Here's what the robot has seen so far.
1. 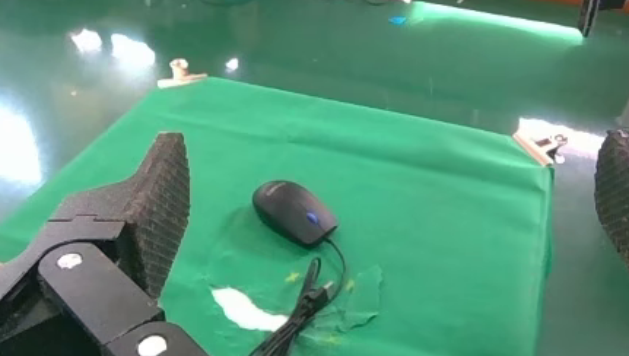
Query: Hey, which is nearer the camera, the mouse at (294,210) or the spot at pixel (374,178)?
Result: mouse at (294,210)
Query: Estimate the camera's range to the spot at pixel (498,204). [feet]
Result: 2.5
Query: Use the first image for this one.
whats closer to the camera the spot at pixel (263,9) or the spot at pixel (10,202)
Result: spot at pixel (10,202)
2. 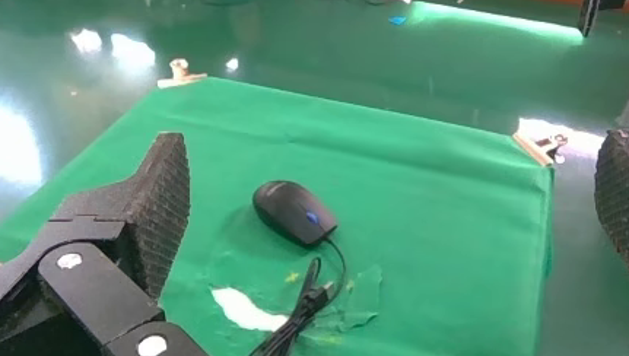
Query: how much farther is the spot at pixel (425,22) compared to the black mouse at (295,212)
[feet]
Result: 7.4
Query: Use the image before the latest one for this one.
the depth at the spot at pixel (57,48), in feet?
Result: 9.2
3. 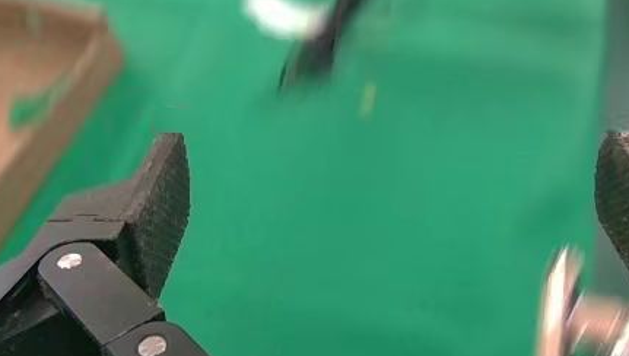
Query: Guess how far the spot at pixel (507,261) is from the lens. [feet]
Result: 1.4
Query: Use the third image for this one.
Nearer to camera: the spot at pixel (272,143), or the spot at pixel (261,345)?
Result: spot at pixel (261,345)
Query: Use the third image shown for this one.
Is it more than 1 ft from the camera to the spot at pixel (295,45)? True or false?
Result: true
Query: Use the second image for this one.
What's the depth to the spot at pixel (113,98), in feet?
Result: 8.2
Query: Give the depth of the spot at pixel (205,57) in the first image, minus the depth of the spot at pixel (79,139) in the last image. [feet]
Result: 7.3
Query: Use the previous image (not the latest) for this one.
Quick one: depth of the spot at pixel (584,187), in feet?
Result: 6.6
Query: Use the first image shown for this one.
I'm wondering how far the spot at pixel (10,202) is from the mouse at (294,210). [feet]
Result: 5.3
